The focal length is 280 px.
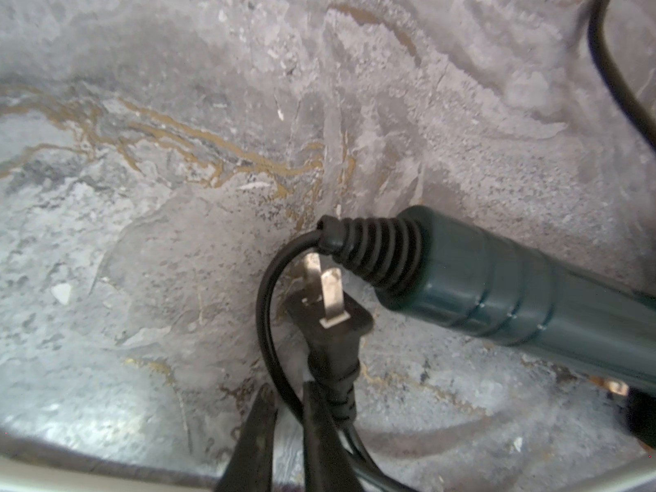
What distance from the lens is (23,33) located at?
2.61 inches

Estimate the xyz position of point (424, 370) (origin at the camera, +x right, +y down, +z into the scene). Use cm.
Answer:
(4.0, 4.9, 12.4)

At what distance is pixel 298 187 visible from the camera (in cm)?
9.8

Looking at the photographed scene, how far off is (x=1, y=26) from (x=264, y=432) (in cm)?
12.8

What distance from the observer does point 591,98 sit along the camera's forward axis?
14.6cm

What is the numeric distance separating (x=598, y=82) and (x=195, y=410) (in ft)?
0.72

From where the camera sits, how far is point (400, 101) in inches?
4.35

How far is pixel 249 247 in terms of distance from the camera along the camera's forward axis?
0.09m

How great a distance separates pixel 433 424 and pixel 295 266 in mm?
91

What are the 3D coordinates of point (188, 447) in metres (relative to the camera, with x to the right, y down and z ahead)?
(-0.049, 0.066, 0.091)

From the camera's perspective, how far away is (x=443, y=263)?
3.37 inches

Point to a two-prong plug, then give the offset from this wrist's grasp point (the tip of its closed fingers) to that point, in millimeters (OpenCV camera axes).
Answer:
(333, 323), offset (14, -26, -4)

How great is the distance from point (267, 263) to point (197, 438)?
0.204ft

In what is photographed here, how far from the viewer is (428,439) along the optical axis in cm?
12.7

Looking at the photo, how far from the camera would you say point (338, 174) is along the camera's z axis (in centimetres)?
10.4

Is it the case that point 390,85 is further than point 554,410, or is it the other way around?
point 554,410

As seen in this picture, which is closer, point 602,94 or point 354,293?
point 354,293

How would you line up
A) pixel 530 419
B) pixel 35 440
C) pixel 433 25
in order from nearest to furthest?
pixel 35 440
pixel 433 25
pixel 530 419
